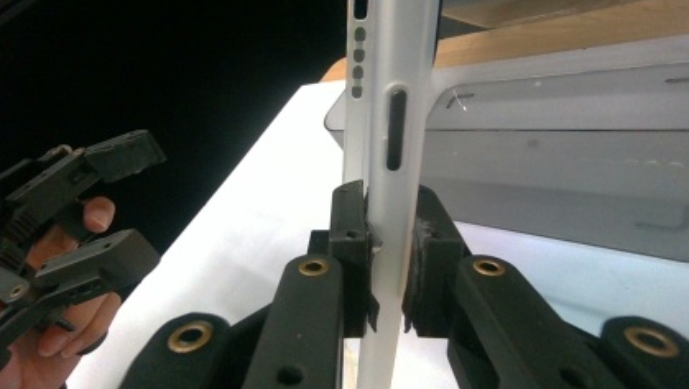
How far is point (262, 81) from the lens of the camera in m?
1.087

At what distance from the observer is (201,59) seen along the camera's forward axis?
3.094 feet

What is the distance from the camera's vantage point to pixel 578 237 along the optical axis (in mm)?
217

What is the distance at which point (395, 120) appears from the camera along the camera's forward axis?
0.217 feet

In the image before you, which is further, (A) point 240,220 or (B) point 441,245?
(A) point 240,220

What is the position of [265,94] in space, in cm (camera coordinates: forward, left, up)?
(109.6, 24.2, 30.8)

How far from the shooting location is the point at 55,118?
0.742 m

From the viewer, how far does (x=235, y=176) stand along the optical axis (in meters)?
0.512

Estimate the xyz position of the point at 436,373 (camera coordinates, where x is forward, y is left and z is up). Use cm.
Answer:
(21.3, -5.5, -10.7)

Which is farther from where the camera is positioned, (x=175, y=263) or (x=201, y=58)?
(x=201, y=58)

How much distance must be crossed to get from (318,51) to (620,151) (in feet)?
3.922

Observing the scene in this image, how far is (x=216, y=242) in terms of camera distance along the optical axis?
0.429 metres

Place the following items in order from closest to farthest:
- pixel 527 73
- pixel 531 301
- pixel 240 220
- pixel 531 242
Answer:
pixel 531 301
pixel 531 242
pixel 527 73
pixel 240 220

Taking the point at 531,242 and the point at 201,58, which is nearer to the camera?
the point at 531,242

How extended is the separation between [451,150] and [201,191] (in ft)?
2.867

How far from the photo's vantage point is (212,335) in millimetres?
57

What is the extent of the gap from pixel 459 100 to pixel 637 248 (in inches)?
8.31

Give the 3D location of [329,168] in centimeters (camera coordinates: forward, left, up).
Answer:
(40.3, 1.7, 3.0)

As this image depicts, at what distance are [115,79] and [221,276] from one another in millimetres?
677

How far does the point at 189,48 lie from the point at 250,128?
26.2 cm

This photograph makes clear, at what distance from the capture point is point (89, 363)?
40.8 centimetres

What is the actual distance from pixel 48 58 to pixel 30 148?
0.189 metres

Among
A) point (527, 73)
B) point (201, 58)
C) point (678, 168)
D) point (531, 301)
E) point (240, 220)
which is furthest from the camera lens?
point (201, 58)
